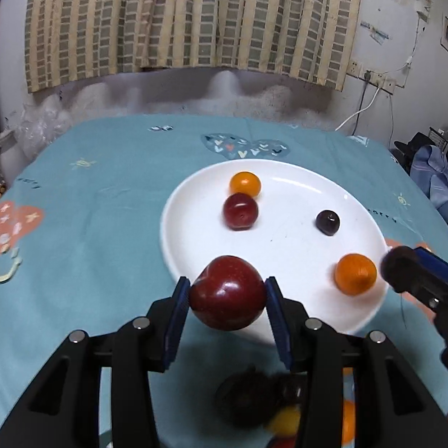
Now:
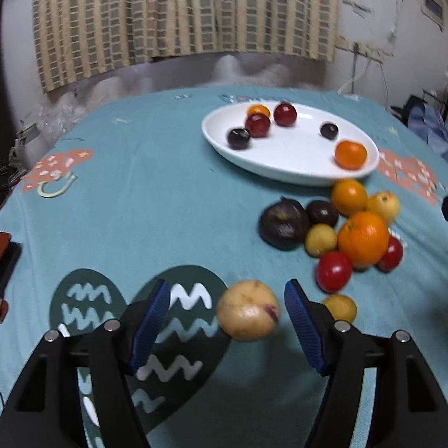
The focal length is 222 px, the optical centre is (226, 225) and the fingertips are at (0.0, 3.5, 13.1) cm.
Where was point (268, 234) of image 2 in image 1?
[225, 410]
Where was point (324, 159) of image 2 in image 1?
[319, 273]
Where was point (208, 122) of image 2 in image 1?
[176, 197]
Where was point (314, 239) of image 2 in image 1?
[275, 426]
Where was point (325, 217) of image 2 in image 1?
[296, 398]
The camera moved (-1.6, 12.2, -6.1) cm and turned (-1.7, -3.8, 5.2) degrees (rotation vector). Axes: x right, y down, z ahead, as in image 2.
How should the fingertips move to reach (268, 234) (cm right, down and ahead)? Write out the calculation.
In image 1: (225, 410)
Lens distortion: too large to triangulate
Depth ≈ 17.6 cm
Right of the camera = (x - centre x) * depth / focal length = (268 - 226) * 17.6 / 222 = 3.3 cm
Down from the camera = (y - centre y) * depth / focal length = (234 - 225) * 17.6 / 222 = 0.7 cm
From the fingertips = (right, down, depth) - fingertips = (3.3, 0.7, 17.6) - (0.0, 3.5, 13.1) = (3.3, -2.8, 4.5) cm
Is that point where the fingertips would close? no
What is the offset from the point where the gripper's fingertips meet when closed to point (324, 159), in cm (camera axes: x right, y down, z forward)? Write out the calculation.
In image 1: (319, 273)
Lens distortion: too large to triangulate
Depth ≈ 27.2 cm
Right of the camera ≈ 13.4 cm
Down from the camera ≈ -9.0 cm
From the fingertips = (right, down, depth) - fingertips = (13.4, -9.0, 27.2) - (0.0, 3.5, 13.1) = (13.4, -12.5, 14.1) cm
Is that point where the fingertips would close? no
